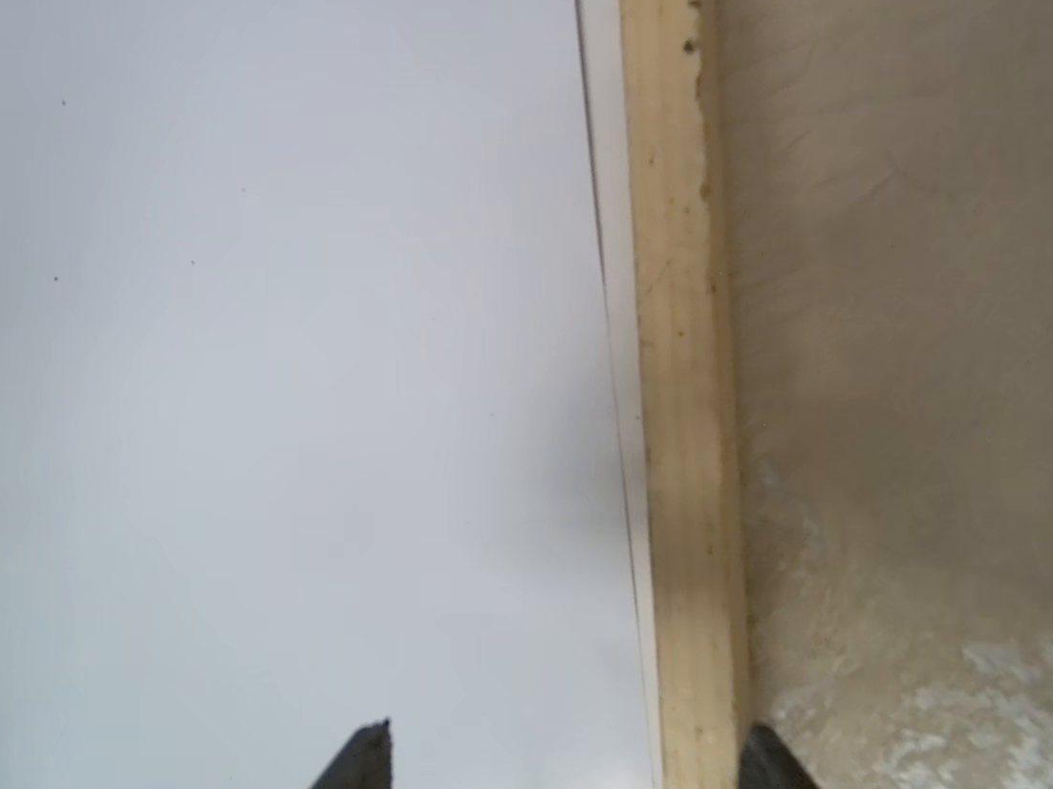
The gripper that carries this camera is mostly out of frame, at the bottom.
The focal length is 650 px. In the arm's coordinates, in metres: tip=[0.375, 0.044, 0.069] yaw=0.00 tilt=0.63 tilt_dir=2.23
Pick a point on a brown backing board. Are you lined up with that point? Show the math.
Brown backing board: pixel (678, 295)
Where the gripper would land if it went straight down: (650, 654)
Error right in the image ~ 0.009 m
Error up in the image ~ 0.072 m
Image right, in the arm's axes = (cos(yaw), sin(yaw)) = (cos(0.00), sin(0.00)) = (1.000, 0.000)
Image up, in the arm's axes = (-sin(yaw), cos(yaw)) = (0.000, 1.000)
Move = error right * image right + error up * image up = 0.009 * (1.000, 0.000) + 0.072 * (0.000, 1.000) = (0.009, 0.072) m
Target = tip + move = (0.375, 0.044) + (0.009, 0.072) = (0.384, 0.116) m
Length of the move = sqrt(0.009**2 + 0.072**2) = 0.073 m
Lined up (within 0.02 m)? 0.073 >= 0.02, so no
